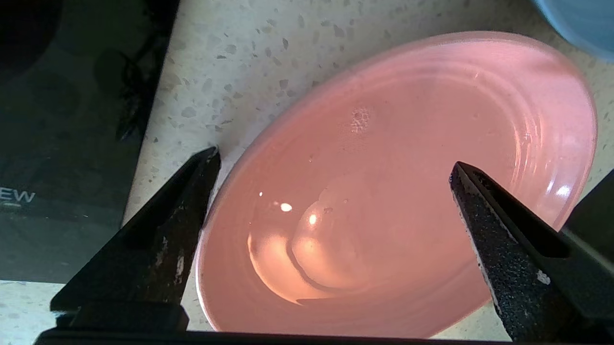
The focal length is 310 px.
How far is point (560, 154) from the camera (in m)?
0.169
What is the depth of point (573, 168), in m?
0.172
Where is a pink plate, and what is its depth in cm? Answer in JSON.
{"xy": [397, 182], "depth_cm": 15.8}
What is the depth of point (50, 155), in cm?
10.6
